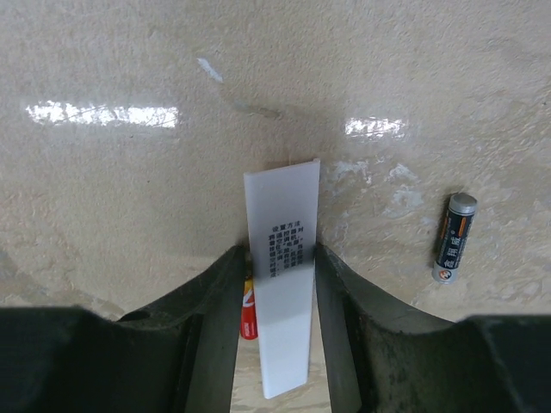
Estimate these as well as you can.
The estimated width of the dark blue battery is 1.0 cm.
The dark blue battery lies at roughly 13.7 cm from the camera.
The Euclidean distance from the dark blue battery at (452, 237) to the strip at (284, 284) measures 7.3 cm.
